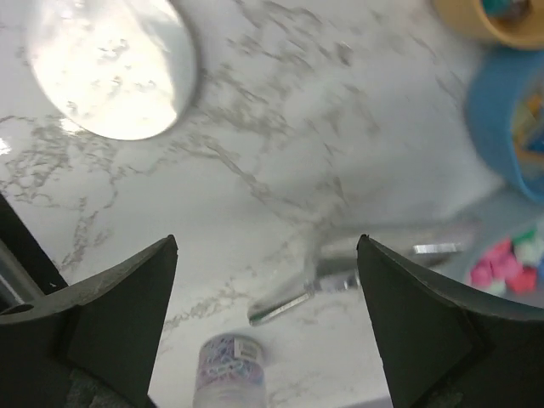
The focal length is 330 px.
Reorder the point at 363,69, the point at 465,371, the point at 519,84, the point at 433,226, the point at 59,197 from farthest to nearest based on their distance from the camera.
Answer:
the point at 433,226
the point at 59,197
the point at 363,69
the point at 519,84
the point at 465,371

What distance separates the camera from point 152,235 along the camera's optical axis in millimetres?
236

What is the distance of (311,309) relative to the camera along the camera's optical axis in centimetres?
28.5

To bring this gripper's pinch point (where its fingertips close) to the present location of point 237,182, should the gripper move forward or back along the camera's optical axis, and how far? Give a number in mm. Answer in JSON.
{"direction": "forward", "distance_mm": 73}

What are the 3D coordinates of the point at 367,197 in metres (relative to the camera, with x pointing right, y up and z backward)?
(0.069, 0.005, -0.237)

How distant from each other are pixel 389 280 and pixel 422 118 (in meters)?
0.14

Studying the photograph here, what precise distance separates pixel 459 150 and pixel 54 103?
0.822 feet

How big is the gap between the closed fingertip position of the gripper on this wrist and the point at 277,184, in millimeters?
84

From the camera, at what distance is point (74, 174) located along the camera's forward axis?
0.21 metres

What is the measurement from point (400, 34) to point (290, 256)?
0.536 feet

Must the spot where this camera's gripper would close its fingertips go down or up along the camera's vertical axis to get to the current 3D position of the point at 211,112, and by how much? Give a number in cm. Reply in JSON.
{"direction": "up", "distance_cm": 7.6}

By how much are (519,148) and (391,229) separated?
0.10 m

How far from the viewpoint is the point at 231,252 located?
0.816 feet

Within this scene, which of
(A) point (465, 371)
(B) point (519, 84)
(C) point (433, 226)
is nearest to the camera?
(A) point (465, 371)

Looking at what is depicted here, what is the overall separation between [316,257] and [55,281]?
8.04 inches

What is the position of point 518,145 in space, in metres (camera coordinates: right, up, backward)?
(0.159, 0.038, -0.211)

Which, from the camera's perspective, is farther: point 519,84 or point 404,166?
point 404,166

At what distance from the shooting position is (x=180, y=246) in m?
0.24

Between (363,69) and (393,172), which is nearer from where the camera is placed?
(363,69)

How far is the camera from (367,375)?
33.8cm

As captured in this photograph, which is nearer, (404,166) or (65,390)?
(65,390)

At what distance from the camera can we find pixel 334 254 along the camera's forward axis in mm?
259

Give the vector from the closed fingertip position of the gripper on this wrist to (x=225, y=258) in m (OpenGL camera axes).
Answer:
(-0.032, -0.020, -0.102)

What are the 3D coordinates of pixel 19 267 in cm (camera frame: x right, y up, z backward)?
(-19.4, -4.8, -25.3)

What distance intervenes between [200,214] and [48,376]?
0.553 ft

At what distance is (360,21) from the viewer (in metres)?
0.18

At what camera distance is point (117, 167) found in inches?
8.27
